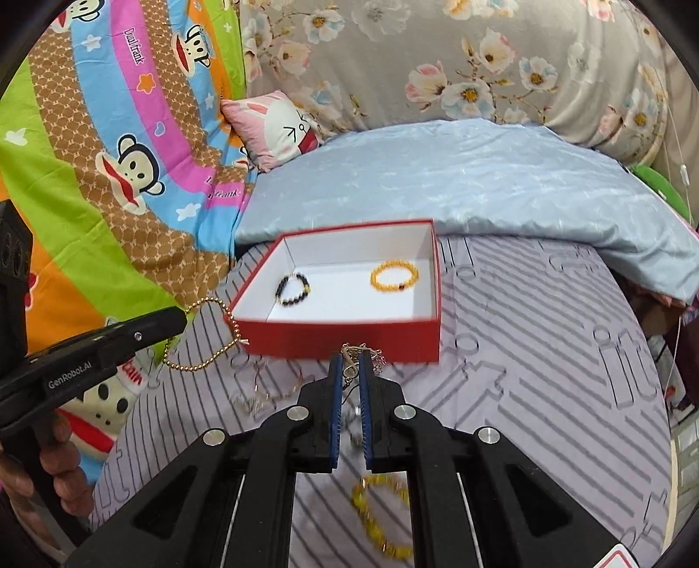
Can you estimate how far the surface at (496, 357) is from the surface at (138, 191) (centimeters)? I'd say 69.3 centimeters.
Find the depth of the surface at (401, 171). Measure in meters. It's 0.596 meters away.
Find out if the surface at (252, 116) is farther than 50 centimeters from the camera yes
